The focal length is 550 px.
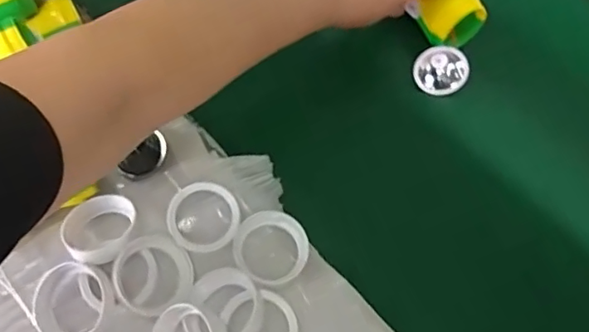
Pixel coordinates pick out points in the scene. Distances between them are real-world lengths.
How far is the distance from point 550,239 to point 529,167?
67 mm

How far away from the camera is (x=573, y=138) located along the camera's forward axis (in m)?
0.521

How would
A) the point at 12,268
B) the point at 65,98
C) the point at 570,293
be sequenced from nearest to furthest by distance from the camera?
the point at 65,98 < the point at 12,268 < the point at 570,293

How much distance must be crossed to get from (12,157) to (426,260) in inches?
15.86

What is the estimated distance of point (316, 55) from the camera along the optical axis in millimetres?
507

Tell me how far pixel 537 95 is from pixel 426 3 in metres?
0.137

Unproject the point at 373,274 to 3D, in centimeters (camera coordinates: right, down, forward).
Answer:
(7.5, 10.5, 54.5)

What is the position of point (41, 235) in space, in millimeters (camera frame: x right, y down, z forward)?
(-189, 51, 393)

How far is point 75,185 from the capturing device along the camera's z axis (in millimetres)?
305

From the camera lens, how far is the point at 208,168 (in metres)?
0.429

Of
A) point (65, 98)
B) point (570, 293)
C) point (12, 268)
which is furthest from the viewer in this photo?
point (570, 293)

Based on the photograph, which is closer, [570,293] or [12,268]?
[12,268]

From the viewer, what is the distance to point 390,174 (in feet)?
1.793

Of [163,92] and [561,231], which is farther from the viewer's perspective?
[561,231]

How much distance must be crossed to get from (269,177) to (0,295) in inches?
8.39

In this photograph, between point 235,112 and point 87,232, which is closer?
point 87,232

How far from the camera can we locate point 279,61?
50.2 centimetres

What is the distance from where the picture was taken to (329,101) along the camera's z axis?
20.72 inches

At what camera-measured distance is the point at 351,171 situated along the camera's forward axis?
0.546 meters

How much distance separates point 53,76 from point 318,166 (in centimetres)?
31.2

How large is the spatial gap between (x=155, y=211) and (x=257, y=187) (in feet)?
0.264

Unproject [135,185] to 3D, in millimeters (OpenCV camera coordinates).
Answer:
(-124, 15, 414)

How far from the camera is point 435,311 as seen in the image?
1.728ft
